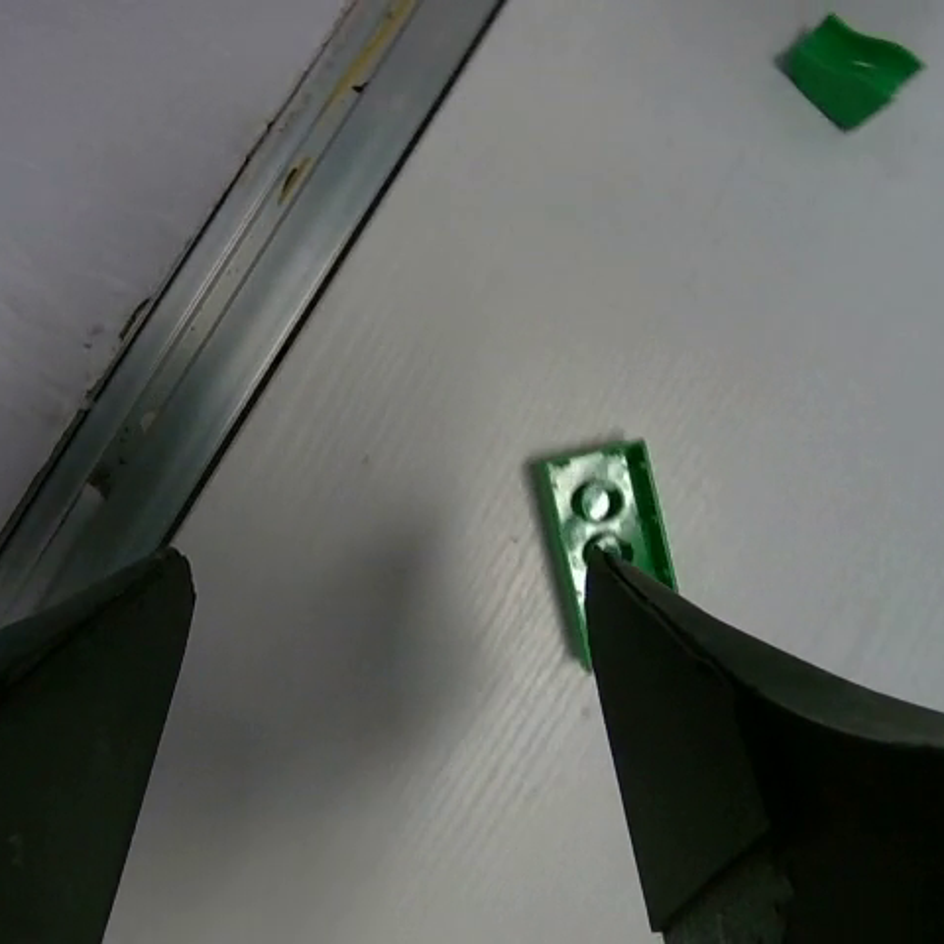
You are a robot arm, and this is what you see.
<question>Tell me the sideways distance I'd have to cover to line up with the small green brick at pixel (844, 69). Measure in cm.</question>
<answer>13.4 cm right</answer>
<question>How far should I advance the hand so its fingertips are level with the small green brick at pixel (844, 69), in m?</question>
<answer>0.163 m</answer>
